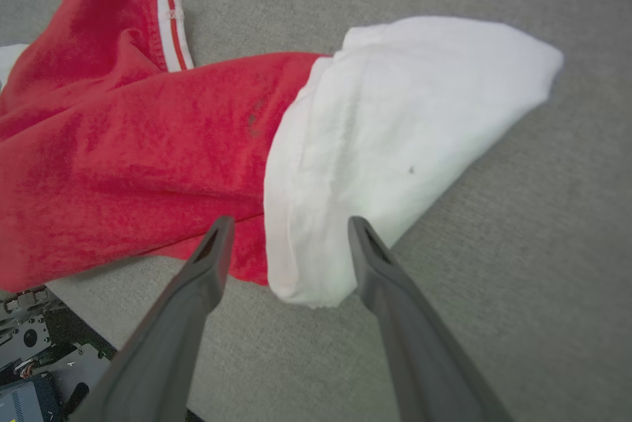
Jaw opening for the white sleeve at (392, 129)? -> 7.5 cm
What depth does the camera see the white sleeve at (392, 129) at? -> 10.2 cm
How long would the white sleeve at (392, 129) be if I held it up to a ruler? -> 12.4 cm
